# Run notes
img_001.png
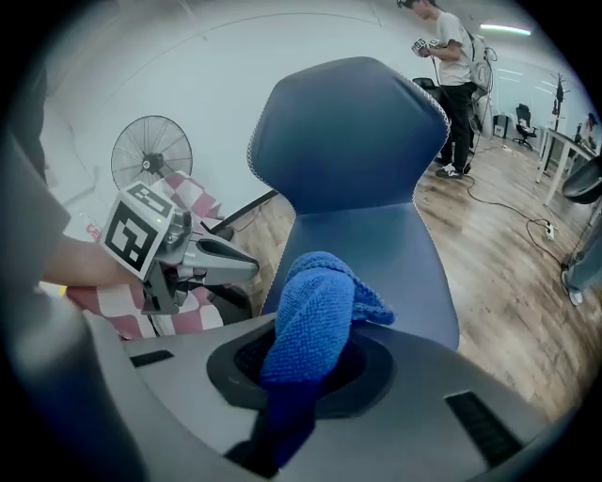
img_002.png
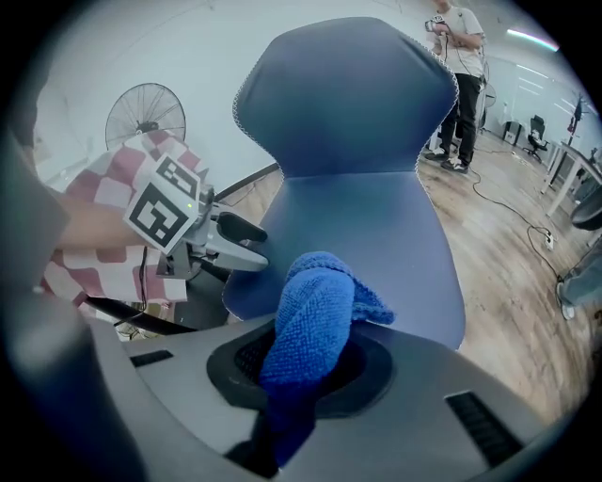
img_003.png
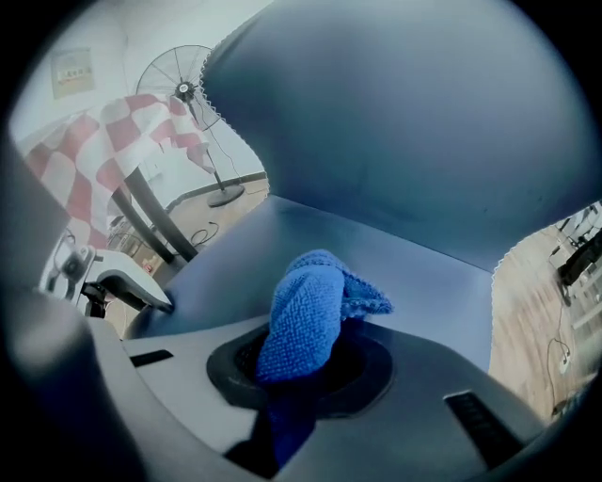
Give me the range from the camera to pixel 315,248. About 173 millimetres
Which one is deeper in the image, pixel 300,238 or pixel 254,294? Pixel 300,238
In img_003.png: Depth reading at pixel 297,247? About 178 millimetres
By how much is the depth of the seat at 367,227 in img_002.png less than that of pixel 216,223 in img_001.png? 1417 millimetres
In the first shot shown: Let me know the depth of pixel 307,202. About 440 millimetres
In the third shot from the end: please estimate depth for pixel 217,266 About 155 millimetres
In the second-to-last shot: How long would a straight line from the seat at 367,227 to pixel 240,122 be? About 374 millimetres
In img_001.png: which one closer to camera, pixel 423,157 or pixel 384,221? Pixel 423,157
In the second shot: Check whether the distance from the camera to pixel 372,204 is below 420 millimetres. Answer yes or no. Yes
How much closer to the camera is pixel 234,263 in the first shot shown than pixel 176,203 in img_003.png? 1310 millimetres
